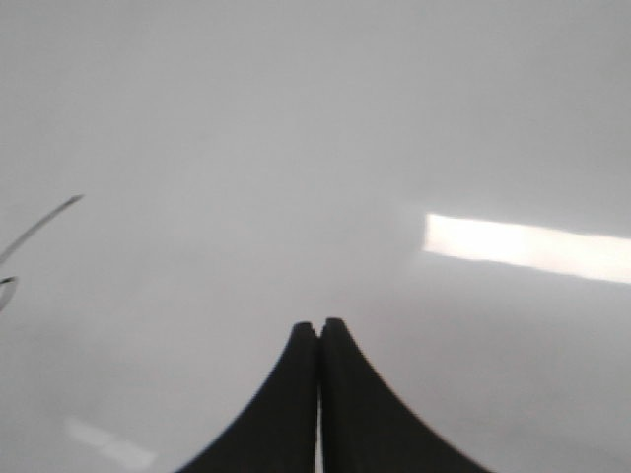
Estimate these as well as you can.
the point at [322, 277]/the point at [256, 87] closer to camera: The point at [322, 277]
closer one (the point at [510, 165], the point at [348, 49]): The point at [510, 165]
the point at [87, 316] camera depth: 288 mm
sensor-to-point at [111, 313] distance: 283 mm
